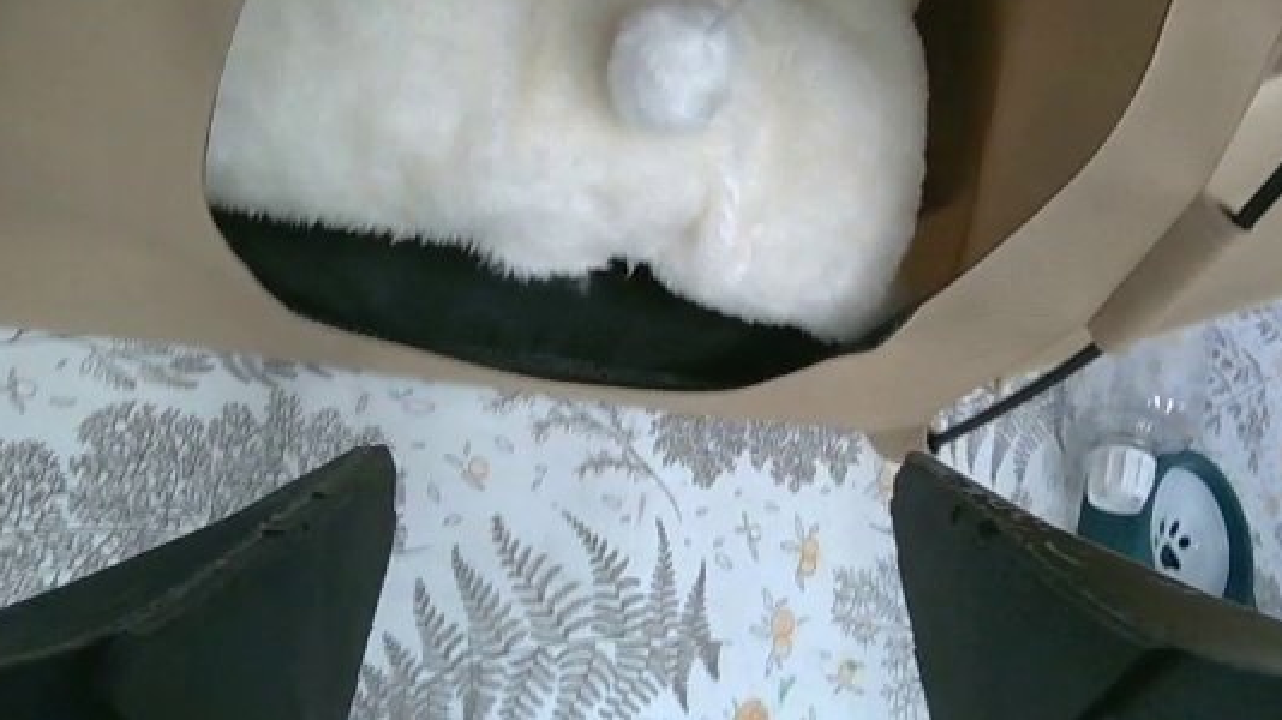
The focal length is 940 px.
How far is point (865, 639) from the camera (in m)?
0.433
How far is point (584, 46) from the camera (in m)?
0.287
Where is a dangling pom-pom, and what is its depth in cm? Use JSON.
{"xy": [671, 61], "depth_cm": 26.2}
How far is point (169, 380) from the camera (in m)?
0.303
